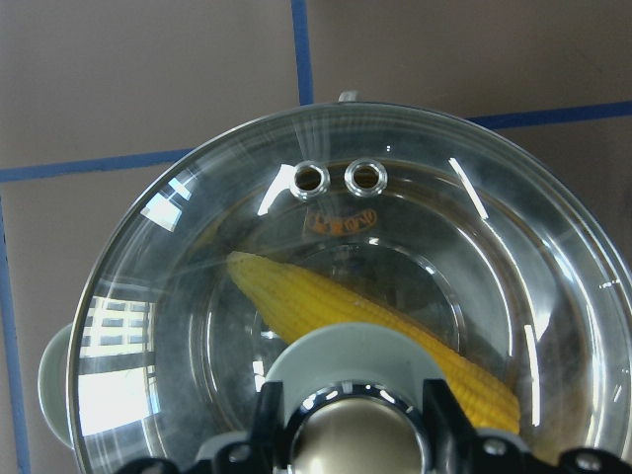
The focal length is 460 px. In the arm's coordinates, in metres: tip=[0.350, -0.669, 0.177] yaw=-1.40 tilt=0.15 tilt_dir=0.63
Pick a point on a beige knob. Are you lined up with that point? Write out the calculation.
Beige knob: pixel (355, 445)
Spot straight below the gripper: (352, 405)
Offset right in the image ≈ 0.001 m
Offset up in the image ≈ -0.001 m
Image right, in the arm's axes = (cos(yaw), sin(yaw)) = (cos(-1.40), sin(-1.40)) = (0.170, -0.985)
Image up, in the arm's axes = (-sin(yaw), cos(yaw)) = (0.985, 0.170)
Move = offset right × image right + offset up × image up = 0.001 × (0.170, -0.985) + (-0.001) × (0.985, 0.170) = (-0.001, -0.001) m
New position = tip + move = (0.350, -0.669) + (-0.001, -0.001) = (0.349, -0.670) m
Length of the move = √((-0.001)² + (-0.001)²) = 0.001 m
Lined up (within 0.02 m)? 0.001 < 0.02, so yes
